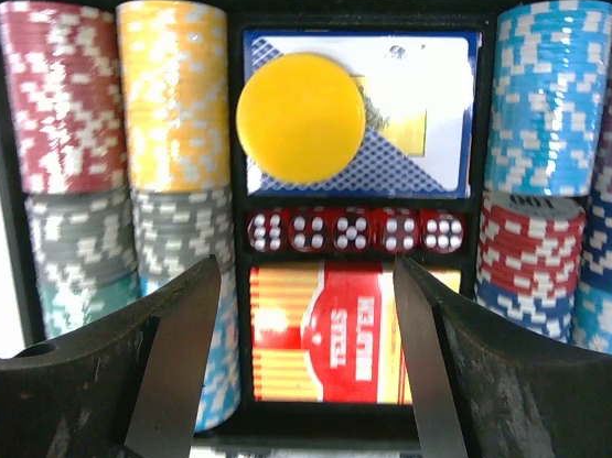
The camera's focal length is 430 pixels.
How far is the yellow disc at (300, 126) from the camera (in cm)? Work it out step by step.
True span ≈ 4.9 cm
Opposite edges: (300, 54), (300, 182)
Span in pixels = 182 - 54 = 128 px
Distance from the camera = focal length × true span / span in pixels = 430 × 4.9 / 128 = 16.5 cm
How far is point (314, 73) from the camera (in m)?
0.165
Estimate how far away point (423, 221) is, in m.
0.184
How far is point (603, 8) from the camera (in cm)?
14.6
